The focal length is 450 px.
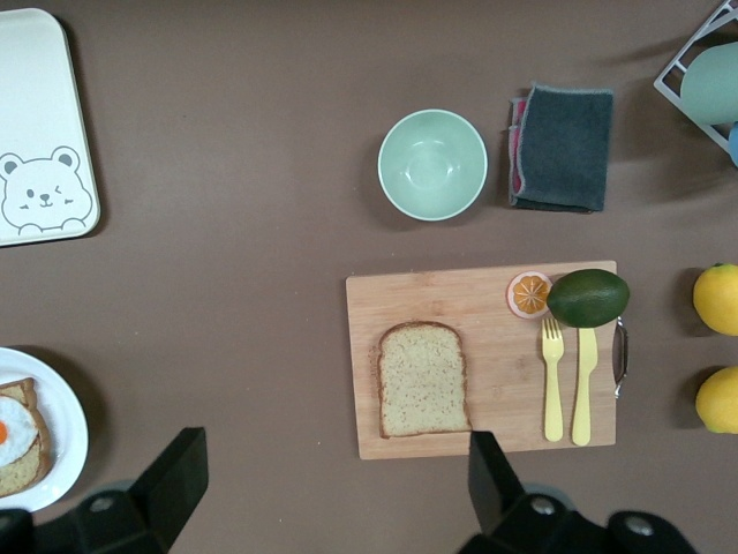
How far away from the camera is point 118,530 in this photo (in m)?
0.10

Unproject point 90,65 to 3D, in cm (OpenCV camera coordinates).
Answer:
(-34.1, -25.9, 53.6)

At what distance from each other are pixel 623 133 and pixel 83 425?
0.76 meters

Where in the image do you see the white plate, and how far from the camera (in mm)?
[70, 429], 570 mm

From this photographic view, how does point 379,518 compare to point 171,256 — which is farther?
point 379,518

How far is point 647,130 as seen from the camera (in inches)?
20.74

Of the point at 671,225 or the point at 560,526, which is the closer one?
the point at 560,526

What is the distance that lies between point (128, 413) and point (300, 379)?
23.8 centimetres

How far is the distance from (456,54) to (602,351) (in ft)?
1.31

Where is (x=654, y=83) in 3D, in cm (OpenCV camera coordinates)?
(33.2, -22.9, 51.8)

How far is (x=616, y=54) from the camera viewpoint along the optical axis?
0.52m

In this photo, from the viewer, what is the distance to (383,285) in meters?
0.55

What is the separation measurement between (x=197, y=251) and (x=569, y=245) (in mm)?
462

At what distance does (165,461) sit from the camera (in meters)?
0.12

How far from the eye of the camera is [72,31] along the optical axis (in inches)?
20.93

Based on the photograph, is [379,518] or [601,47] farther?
[379,518]

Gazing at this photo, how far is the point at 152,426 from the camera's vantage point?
0.59m

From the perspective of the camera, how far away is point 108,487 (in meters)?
0.60
